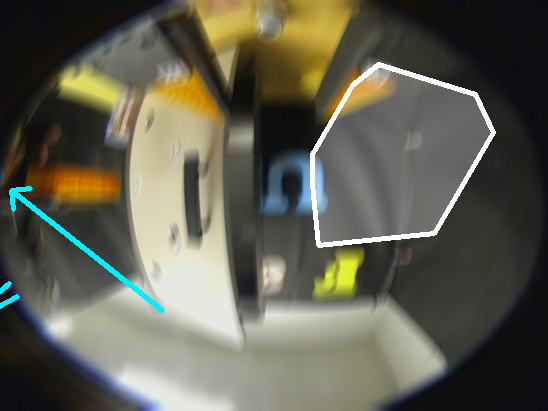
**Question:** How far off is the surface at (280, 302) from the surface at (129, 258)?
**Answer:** about 1.263 m

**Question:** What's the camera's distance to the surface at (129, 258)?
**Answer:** about 1.104 m

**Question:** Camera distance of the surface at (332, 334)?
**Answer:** about 1.170 m

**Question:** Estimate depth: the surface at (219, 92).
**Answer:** about 0.110 m

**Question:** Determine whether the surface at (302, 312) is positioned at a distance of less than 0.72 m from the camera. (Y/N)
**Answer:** N

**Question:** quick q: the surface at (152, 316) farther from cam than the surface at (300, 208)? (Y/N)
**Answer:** Y

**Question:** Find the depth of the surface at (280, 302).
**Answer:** about 1.057 m

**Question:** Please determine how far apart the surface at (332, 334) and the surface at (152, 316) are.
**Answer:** about 1.696 m

